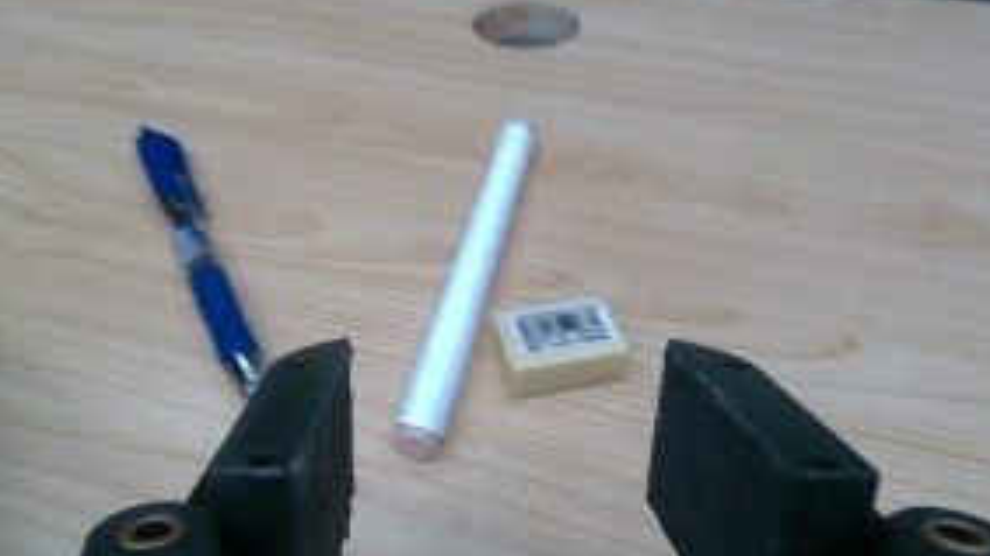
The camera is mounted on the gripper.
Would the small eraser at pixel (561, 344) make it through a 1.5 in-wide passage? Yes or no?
yes

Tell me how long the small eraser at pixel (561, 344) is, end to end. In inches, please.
Roughly 1.3 in at its longest.

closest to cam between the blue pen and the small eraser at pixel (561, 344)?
I'd say the small eraser.

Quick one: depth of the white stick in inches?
Around 7.4 in.

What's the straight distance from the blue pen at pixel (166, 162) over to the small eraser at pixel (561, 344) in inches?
I get 6.2 in.

